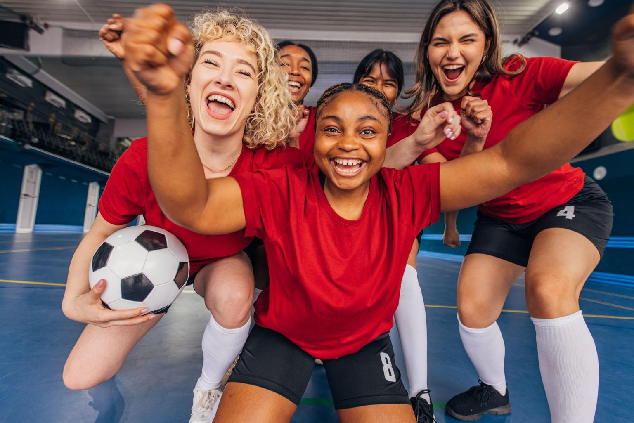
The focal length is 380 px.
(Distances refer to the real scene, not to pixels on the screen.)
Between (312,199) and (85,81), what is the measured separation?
694 inches

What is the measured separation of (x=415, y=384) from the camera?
1636 mm

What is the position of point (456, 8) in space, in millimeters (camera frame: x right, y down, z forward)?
(641, -934, 1730)

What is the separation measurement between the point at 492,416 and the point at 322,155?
1.34m

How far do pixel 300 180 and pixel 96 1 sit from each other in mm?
9658

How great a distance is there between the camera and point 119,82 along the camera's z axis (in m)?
15.2

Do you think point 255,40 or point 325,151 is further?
point 255,40

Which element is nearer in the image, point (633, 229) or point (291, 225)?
point (291, 225)

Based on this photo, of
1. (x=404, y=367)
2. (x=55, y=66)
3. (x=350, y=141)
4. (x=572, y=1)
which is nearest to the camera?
(x=350, y=141)

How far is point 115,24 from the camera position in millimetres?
1062

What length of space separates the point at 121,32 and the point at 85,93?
19.1 m

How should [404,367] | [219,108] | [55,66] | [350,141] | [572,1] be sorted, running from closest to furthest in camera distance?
[350,141] < [219,108] < [404,367] < [572,1] < [55,66]

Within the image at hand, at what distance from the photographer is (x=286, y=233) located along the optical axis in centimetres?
130

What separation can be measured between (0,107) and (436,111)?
15421 mm

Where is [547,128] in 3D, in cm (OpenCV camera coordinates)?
(61, -22, 99)

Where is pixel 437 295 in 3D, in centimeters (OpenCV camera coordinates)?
(151, 105, 476)

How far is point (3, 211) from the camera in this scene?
13.2 metres

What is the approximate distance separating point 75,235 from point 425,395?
16.7 metres

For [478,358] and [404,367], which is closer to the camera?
[478,358]

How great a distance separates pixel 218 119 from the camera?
4.97 feet

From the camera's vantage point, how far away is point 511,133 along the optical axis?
3.59 ft

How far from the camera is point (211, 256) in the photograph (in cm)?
168

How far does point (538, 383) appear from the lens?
1.96m
